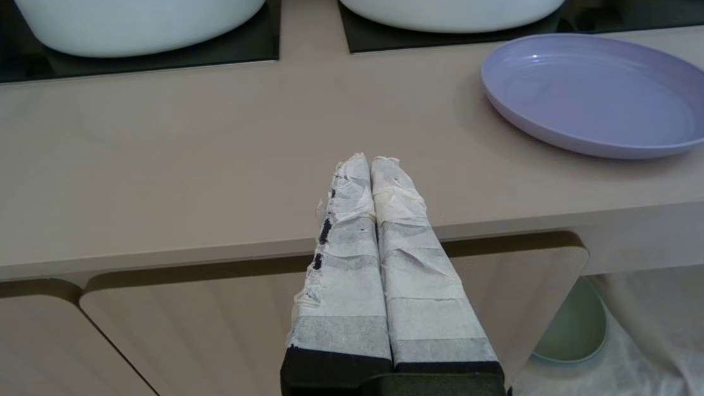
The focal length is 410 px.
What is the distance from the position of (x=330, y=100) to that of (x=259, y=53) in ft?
0.463

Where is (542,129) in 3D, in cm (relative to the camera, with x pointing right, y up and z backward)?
(15.2, 5.4, -33.3)

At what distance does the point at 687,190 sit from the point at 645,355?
502 mm

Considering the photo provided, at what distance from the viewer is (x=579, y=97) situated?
0.397 meters

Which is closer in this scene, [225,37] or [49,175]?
[49,175]

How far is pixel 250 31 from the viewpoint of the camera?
53.5cm

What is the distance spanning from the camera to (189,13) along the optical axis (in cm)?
47.4

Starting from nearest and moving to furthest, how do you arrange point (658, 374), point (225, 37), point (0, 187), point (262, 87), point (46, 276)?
1. point (46, 276)
2. point (0, 187)
3. point (262, 87)
4. point (225, 37)
5. point (658, 374)

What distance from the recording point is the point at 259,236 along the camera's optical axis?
0.951 feet

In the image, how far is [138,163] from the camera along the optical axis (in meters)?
0.350

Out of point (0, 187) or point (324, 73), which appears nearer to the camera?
point (0, 187)

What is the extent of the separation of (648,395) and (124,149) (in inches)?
31.69

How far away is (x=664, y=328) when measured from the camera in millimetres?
699

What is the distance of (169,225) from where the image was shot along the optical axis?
0.980 feet

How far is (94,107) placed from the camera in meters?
0.418

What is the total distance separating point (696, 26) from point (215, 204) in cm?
60.6

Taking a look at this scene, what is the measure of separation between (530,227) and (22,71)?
0.583m

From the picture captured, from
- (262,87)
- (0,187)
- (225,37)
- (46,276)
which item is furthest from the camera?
(225,37)

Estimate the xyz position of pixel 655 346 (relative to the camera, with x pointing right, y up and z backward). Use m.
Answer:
(0.490, -0.240, -0.682)

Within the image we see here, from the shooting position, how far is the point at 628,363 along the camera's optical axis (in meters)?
0.669

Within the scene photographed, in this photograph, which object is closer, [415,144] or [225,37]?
[415,144]

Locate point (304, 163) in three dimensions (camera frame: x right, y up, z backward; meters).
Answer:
(-0.040, 0.030, -0.347)

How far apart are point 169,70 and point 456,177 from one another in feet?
1.163
